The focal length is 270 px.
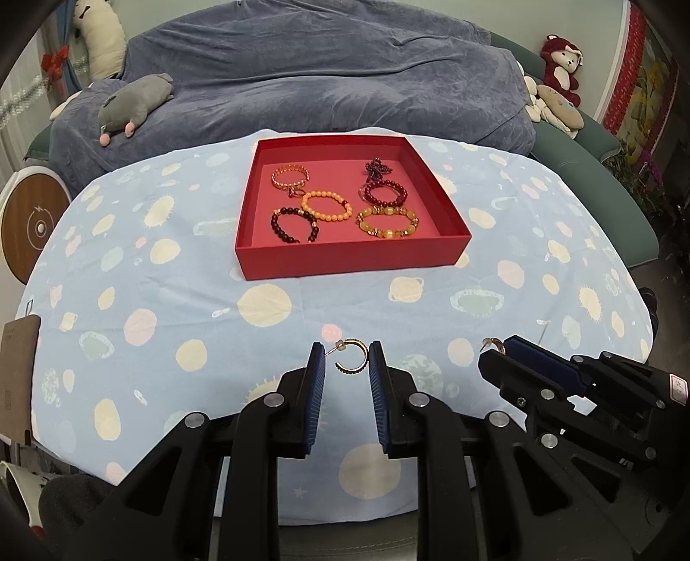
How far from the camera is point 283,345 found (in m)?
0.231

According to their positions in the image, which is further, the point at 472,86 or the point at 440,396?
the point at 472,86

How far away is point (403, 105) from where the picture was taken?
82.2 cm

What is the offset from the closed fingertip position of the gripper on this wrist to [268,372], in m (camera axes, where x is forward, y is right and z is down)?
(0.085, -0.067, 0.046)

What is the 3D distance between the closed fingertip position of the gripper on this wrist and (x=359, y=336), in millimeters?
114

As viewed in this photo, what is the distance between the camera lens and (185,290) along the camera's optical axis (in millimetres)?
254

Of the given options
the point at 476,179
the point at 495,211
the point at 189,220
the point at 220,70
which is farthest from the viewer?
the point at 220,70

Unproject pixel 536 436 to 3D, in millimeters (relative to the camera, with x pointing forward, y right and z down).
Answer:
(67, 72, 58)

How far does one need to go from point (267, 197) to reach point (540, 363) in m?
0.356

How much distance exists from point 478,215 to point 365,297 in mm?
238

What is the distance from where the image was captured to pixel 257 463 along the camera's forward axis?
0.170 ft

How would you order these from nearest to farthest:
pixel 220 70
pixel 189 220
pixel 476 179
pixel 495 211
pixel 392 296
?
pixel 392 296 → pixel 189 220 → pixel 495 211 → pixel 476 179 → pixel 220 70

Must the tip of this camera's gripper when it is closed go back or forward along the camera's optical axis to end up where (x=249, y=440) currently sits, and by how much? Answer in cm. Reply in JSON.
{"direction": "back", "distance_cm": 7.1}

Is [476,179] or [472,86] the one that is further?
[472,86]

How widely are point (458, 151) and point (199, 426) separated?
611 mm

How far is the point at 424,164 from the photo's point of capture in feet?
1.119

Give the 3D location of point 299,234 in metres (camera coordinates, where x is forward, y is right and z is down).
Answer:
(0.309, -0.054, -0.054)

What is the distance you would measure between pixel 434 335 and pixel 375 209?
0.581ft

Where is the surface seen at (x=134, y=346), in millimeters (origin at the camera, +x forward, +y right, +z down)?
(209, -224, 70)

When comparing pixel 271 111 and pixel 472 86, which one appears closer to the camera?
pixel 271 111

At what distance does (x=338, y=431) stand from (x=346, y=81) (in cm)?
117.6

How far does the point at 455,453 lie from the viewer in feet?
0.177

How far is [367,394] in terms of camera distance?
211 millimetres

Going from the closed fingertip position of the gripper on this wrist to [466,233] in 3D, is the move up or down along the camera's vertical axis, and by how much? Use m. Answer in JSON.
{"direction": "up", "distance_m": 0.086}

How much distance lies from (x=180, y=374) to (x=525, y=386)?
0.265 m

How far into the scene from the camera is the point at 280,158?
39.3cm

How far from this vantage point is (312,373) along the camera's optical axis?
0.096 metres
